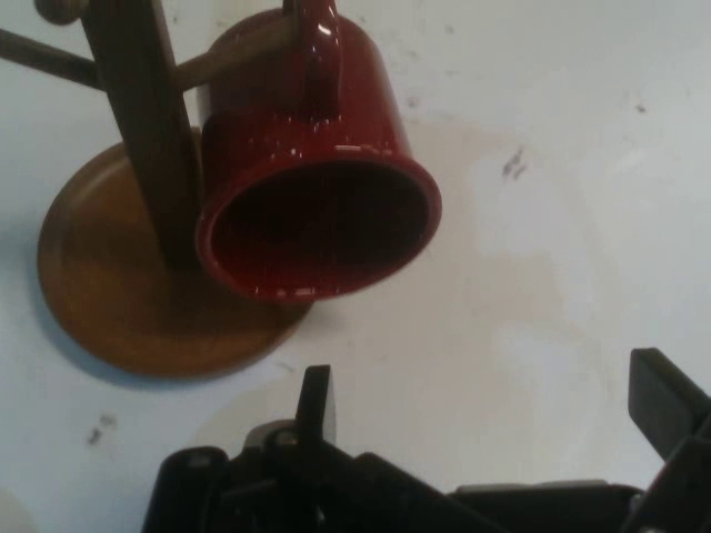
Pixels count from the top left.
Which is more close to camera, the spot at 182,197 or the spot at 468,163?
spot at 182,197
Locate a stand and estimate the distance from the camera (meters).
133,133, 0.267 m
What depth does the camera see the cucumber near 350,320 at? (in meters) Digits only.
No cucumber visible.
